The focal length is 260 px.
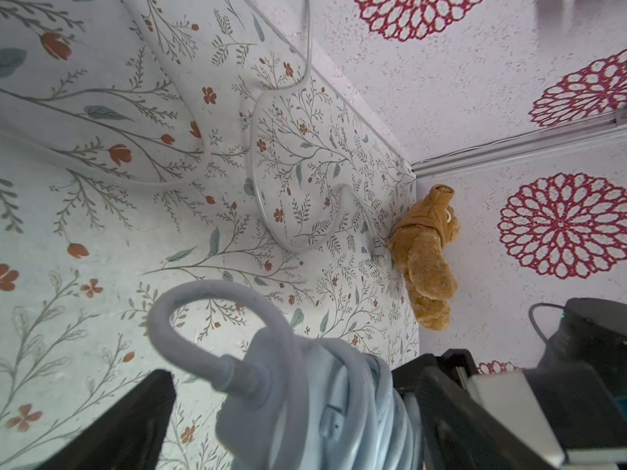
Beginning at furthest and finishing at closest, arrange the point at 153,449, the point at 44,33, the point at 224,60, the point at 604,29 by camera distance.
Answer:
1. the point at 604,29
2. the point at 224,60
3. the point at 44,33
4. the point at 153,449

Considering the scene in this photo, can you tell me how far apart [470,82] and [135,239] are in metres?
0.571

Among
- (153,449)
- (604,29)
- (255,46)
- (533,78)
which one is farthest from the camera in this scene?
(533,78)

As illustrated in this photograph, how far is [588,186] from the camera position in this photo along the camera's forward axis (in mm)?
573

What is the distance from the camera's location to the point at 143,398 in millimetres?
76

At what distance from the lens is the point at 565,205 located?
0.589m

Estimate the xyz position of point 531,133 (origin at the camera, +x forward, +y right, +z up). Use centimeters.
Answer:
(61.2, 48.7, 21.3)

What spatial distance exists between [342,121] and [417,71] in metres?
0.162

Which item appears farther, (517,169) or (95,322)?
(517,169)

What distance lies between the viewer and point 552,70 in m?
0.451

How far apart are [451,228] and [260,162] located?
0.471 m

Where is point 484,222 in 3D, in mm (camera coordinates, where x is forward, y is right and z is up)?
(679, 425, 29)

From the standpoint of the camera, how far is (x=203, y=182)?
0.248 metres

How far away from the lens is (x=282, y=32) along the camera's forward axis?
1.223 feet

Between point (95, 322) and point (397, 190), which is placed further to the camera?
point (397, 190)

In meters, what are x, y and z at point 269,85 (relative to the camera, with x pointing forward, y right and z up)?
(0.323, -0.057, 0.174)

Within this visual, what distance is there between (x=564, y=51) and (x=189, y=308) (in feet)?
2.037

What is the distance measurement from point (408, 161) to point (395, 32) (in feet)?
1.308

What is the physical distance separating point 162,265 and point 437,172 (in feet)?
2.425

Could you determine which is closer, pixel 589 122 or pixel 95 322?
pixel 95 322

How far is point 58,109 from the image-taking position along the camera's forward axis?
0.561ft

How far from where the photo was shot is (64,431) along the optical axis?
0.163 metres

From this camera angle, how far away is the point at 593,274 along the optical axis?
21.51 inches
